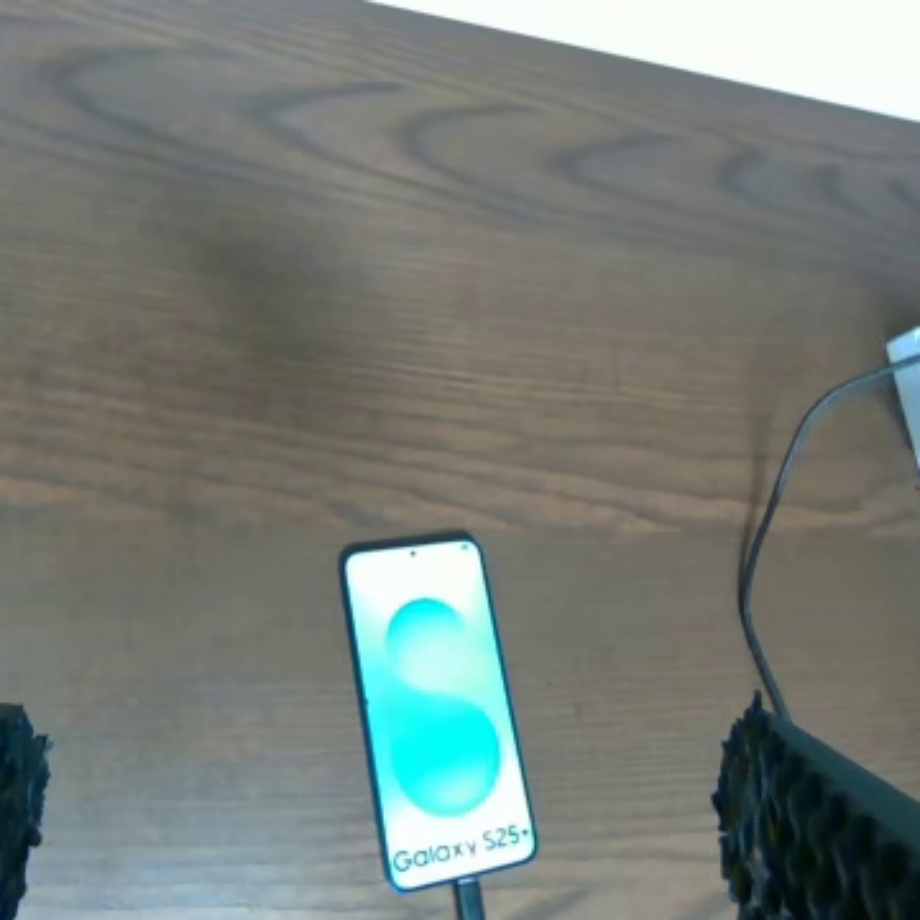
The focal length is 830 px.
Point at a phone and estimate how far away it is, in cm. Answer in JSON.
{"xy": [430, 678], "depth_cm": 40.3}
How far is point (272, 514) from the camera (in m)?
0.41
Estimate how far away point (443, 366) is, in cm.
46.8
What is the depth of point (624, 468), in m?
0.48
